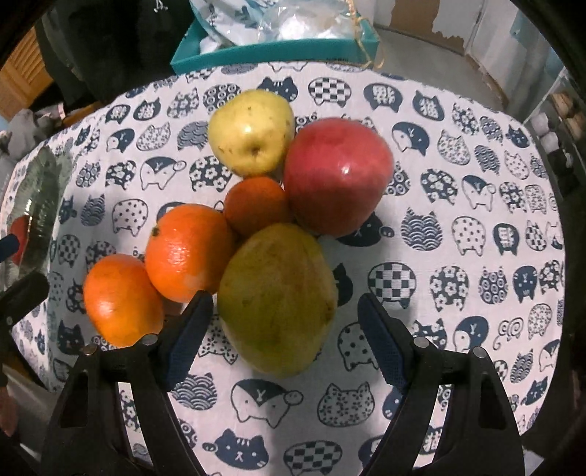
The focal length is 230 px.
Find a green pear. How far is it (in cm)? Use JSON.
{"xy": [277, 298], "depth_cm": 9.0}
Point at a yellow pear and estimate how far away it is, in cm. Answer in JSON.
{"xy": [253, 132], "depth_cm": 12.1}
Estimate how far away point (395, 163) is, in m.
0.171
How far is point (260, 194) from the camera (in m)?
0.133
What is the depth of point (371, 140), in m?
0.107
